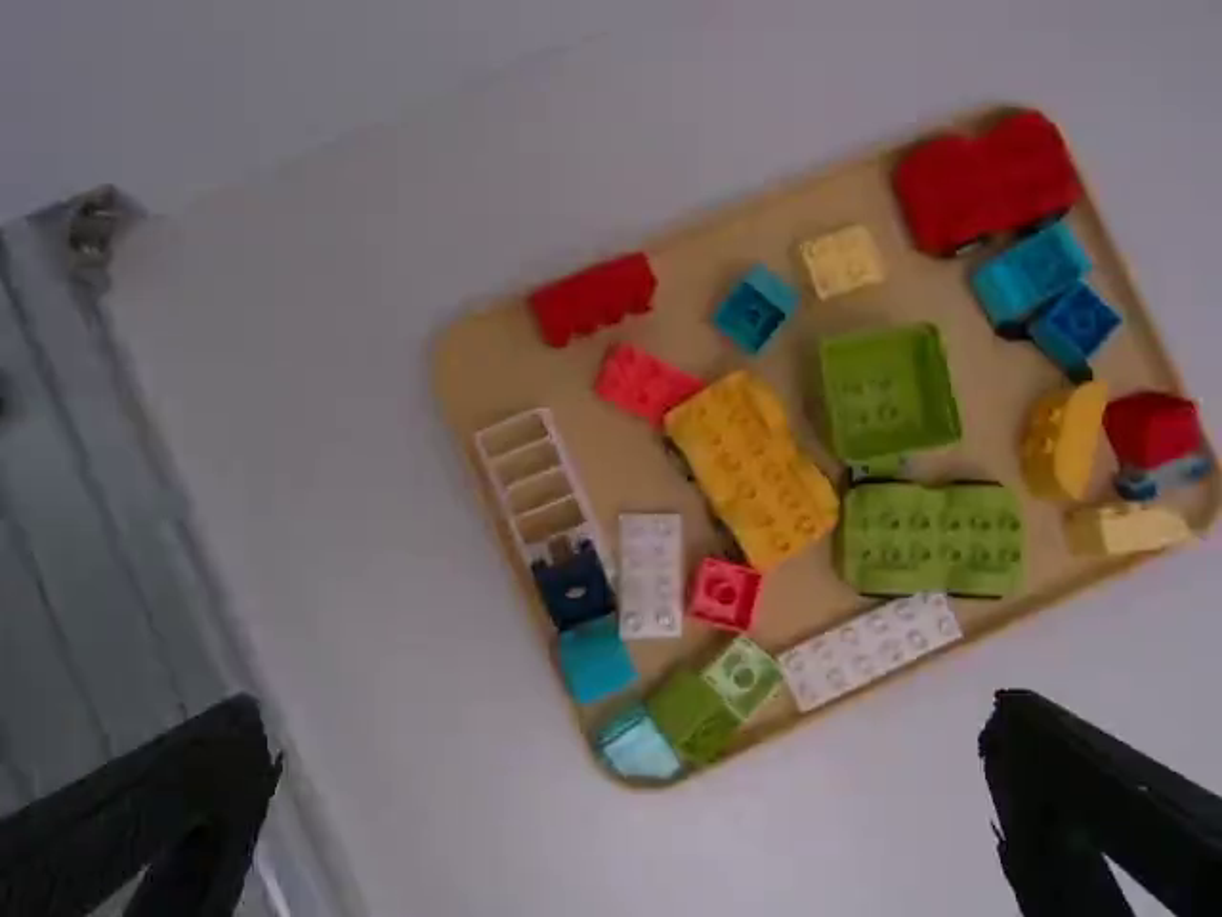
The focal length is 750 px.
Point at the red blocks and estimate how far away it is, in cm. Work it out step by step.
Location: (648, 383)
Edge pixels: (601, 361), (678, 404)
Apparent size = √((678 − 601)² + (404 − 361)²) = 88 px
Real size ≈ 4.6 cm
Distance from the camera = focal length × real size / apparent size = 750 × 4.6 / 88 = 39.2 cm
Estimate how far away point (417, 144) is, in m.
0.415
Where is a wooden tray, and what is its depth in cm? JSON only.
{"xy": [501, 369], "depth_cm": 40.2}
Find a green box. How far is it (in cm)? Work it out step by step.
Location: (888, 392)
Edge pixels: (874, 329), (900, 460)
Apparent size = √((900 − 874)² + (460 − 329)²) = 134 px
Real size ≈ 6.7 cm
Distance from the camera = focal length × real size / apparent size = 750 × 6.7 / 134 = 37.5 cm
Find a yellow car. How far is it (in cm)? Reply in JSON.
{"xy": [755, 469], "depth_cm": 38.2}
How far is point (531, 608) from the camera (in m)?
0.390
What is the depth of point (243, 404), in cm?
39.8
